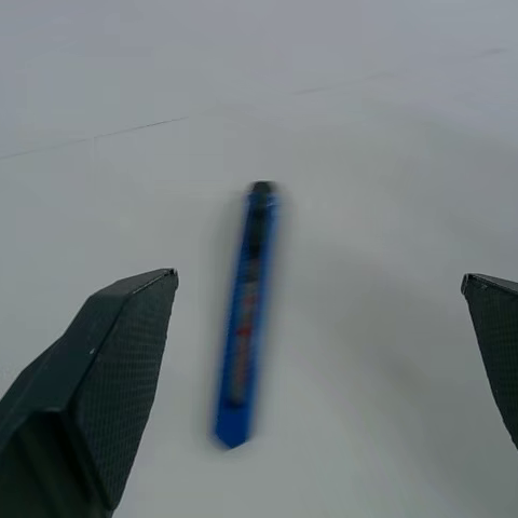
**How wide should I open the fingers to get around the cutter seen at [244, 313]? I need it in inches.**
Approx. 0.6 inches

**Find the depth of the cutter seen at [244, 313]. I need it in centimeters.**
Approx. 18.6 centimeters

